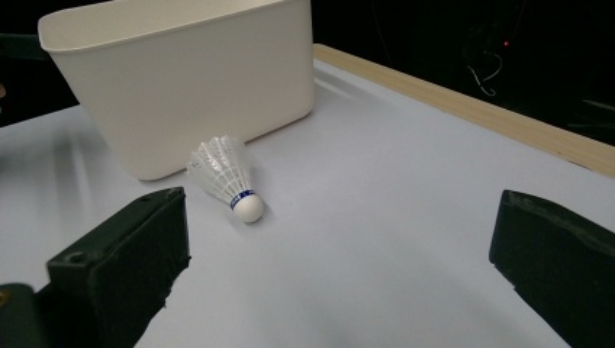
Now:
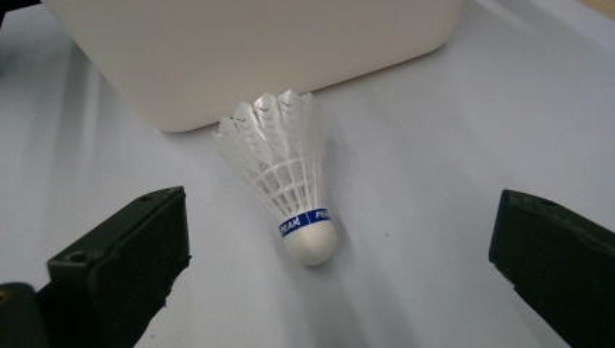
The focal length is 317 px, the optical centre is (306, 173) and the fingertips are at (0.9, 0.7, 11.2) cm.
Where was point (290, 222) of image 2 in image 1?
[236, 198]
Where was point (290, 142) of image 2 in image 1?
[230, 159]
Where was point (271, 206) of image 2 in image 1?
[224, 195]
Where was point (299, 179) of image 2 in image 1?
[237, 176]
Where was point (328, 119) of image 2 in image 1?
[251, 157]
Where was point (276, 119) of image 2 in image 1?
[220, 148]
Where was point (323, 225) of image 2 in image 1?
[253, 196]
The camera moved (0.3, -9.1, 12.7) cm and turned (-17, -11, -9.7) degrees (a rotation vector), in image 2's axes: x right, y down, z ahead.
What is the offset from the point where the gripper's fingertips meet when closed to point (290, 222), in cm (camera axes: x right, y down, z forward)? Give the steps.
In image 1: (236, 198)
Lens distortion: small
Without the rotation = (236, 198) rotated by (17, 11, 9.7) degrees = (302, 96)
Parallax in y = 96 - 222 = -126 px
Pixels from centre = 96 - 173 = -77 px
Depth = (focal length * move down - pixels from centre * move ahead) / parallax = (317 * (-9.1) - (-77) * 12.7) / (-126) = (-2884.7 - (-977.9)) / (-126) = -1906.8 / (-126) = 15.1 cm
Right of the camera = (x - centre x) * depth / focal length = (290 - 306) * 15.1 / 317 = -0.8 cm
Down from the camera = (y - centre y) * depth / focal length = (222 - 173) * 15.1 / 317 = 2.3 cm
From the fingertips = (right, down, depth) - fingertips = (-0.8, 2.3, 15.1) - (0.9, 0.7, 11.2) = (-1.7, 1.6, 3.9) cm
Would closing now pinch that exact spot? no
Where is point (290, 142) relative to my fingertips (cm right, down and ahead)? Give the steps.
In image 1: (230, 159)
Lens distortion: small
Without the rotation = (230, 159) rotated by (17, 11, 9.7) degrees = (301, 54)
Parallax in y = 54 - 142 = -88 px
Pixels from centre = 54 - 173 = -119 px
Depth = (focal length * move down - pixels from centre * move ahead) / parallax = (317 * (-9.1) - (-119) * 12.7) / (-88) = (-2884.7 - (-1511.3)) / (-88) = -1373.4 / (-88) = 15.6 cm
Right of the camera = (x - centre x) * depth / focal length = (290 - 306) * 15.6 / 317 = -0.8 cm
Down from the camera = (y - centre y) * depth / focal length = (142 - 173) * 15.6 / 317 = -1.5 cm
From the fingertips = (right, down, depth) - fingertips = (-0.8, -1.5, 15.6) - (0.9, 0.7, 11.2) = (-1.7, -2.2, 4.4) cm
Would closing now pinch that exact spot? no
